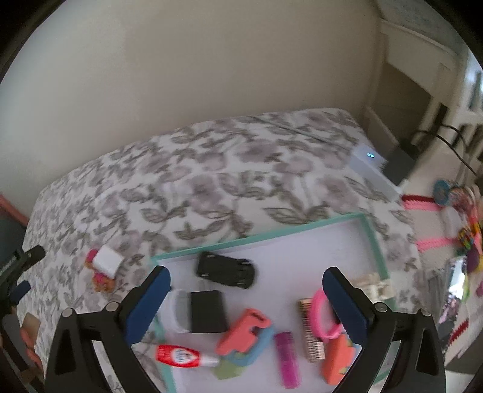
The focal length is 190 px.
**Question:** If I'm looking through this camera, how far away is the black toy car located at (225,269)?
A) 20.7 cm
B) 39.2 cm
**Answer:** A) 20.7 cm

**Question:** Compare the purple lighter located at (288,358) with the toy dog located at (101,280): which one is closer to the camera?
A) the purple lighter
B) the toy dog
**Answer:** A) the purple lighter

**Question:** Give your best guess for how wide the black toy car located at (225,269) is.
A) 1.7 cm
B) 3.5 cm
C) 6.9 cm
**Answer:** B) 3.5 cm

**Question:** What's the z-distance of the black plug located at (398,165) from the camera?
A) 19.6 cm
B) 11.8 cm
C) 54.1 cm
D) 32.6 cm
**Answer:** A) 19.6 cm

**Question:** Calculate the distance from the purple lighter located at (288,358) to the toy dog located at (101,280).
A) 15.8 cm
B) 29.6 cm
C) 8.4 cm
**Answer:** B) 29.6 cm

